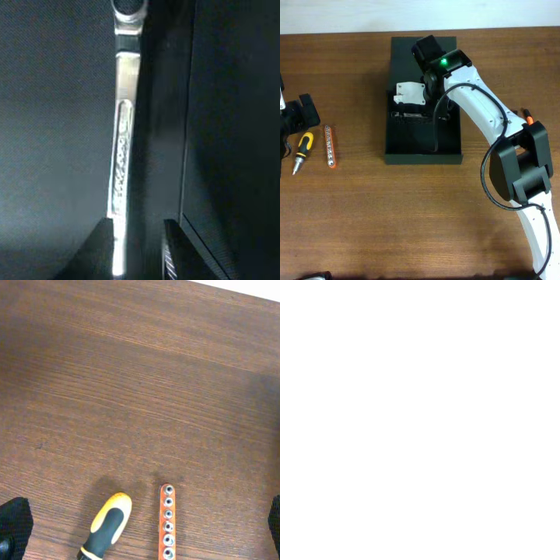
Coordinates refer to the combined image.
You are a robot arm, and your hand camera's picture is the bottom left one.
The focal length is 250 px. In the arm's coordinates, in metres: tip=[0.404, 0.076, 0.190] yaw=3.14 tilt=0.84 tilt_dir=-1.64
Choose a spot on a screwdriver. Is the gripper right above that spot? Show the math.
Screwdriver: pixel (106, 525)
Where the gripper would land: (137, 517)
Gap right in the picture ≈ -0.031 m
Gap up in the picture ≈ -0.008 m
Picture right, in the arm's axes = (cos(yaw), sin(yaw)) = (cos(3.14), sin(3.14)) = (-1.000, 0.002)
Picture up, in the arm's axes = (-sin(yaw), cos(yaw)) = (-0.002, -1.000)
Move = gap right × picture right + gap up × picture up = -0.031 × (-1.000, 0.002) + (-0.008) × (-0.002, -1.000) = (0.031, 0.008) m
New position = tip + move = (0.404, 0.076) + (0.031, 0.008) = (0.435, 0.084) m
Distance to move = √(0.031² + 0.008²) = 0.032 m
Lined up (within 0.02 m)? 0.032 ≥ 0.02, so no
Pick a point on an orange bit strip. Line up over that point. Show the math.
Orange bit strip: pixel (167, 521)
Where the gripper would land: (137, 517)
Gap right in the picture ≈ 0.030 m
Gap up in the picture ≈ -0.004 m
Picture right, in the arm's axes = (cos(yaw), sin(yaw)) = (cos(3.14), sin(3.14)) = (-1.000, 0.002)
Picture up, in the arm's axes = (-sin(yaw), cos(yaw)) = (-0.002, -1.000)
Move = gap right × picture right + gap up × picture up = 0.030 × (-1.000, 0.002) + (-0.004) × (-0.002, -1.000) = (-0.030, 0.004) m
New position = tip + move = (0.404, 0.076) + (-0.030, 0.004) = (0.374, 0.080) m
Distance to move = √((-0.030)² + 0.004²) = 0.030 m
Lined up before moving (within 0.02 m)? 0.030 ≥ 0.02, so no
